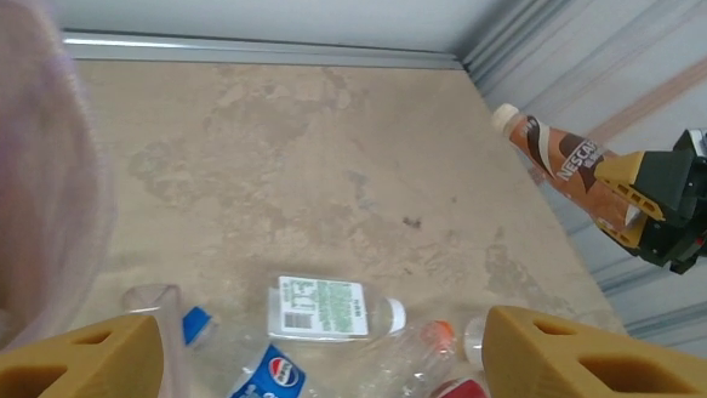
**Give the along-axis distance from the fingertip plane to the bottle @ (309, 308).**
That'd be 27.1 cm.

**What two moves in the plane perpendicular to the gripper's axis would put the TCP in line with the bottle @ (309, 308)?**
You'd move 0.7 cm left and 25.5 cm down.

